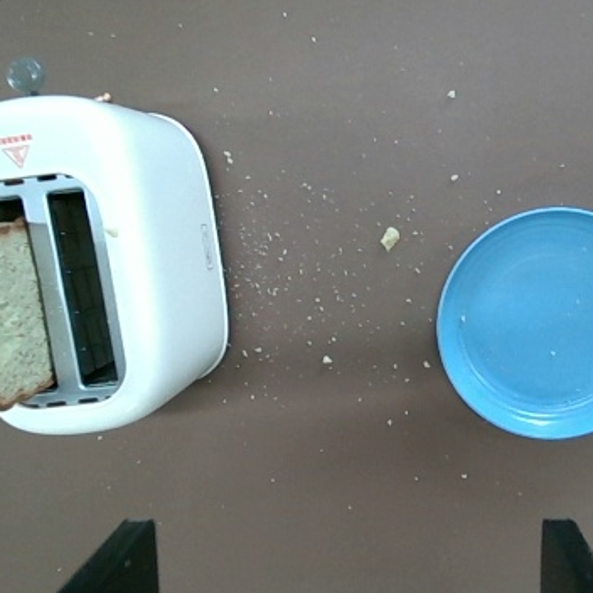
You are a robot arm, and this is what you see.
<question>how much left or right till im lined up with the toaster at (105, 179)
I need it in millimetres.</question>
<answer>Left 170 millimeters</answer>
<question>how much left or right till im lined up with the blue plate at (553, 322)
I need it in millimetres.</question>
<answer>Right 148 millimeters</answer>
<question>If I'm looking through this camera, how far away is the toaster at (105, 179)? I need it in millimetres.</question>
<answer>406 millimeters</answer>
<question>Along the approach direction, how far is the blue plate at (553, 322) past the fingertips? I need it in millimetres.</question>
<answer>401 millimeters</answer>
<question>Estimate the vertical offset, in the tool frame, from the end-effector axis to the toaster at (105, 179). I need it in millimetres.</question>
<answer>Up 108 millimeters</answer>
